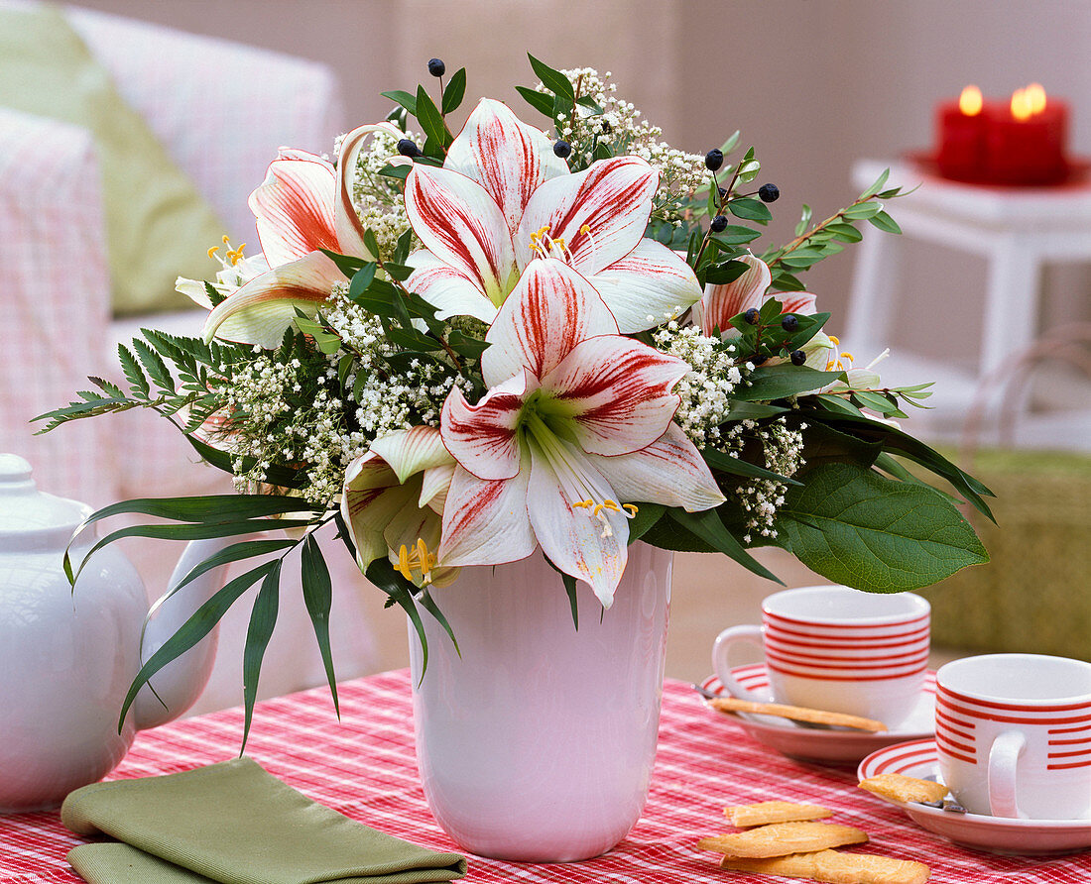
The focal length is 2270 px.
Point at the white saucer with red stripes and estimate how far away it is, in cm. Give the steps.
Position in the image: (824, 737)
Edges: (701, 685), (930, 734)
Size in pixels = sqrt((930 - 701)**2 + (734 - 685)**2) = 234 px
Real size ~ 15.5 cm
Depth = focal length * real size / size in pixels = 2270 * 15.5 / 234 = 150.4 cm
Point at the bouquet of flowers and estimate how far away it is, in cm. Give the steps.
Position in the image: (527, 371)
Edges: (43, 416), (926, 390)
Size in pixels = sqrt((926 - 43)**2 + (416 - 390)**2) = 883 px
Real size ~ 48.0 cm
Depth = focal length * real size / size in pixels = 2270 * 48.0 / 883 = 123.4 cm
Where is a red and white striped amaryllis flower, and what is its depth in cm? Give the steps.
Position in the image: (566, 435)
Edges: (553, 563), (579, 275)
Size in pixels = sqrt((579 - 553)**2 + (563 - 275)**2) = 289 px
Real size ~ 15.2 cm
Depth = focal length * real size / size in pixels = 2270 * 15.2 / 289 = 119.4 cm
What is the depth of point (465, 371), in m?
1.218
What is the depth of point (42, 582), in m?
1.330
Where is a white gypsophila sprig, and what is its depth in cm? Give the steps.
Position in the image: (631, 140)
Edges: (560, 72), (689, 192)
Size in pixels = sqrt((689 - 560)**2 + (192 - 72)**2) = 176 px
Real size ~ 10.0 cm
Depth = focal length * real size / size in pixels = 2270 * 10.0 / 176 = 129.0 cm
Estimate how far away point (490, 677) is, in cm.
128.5
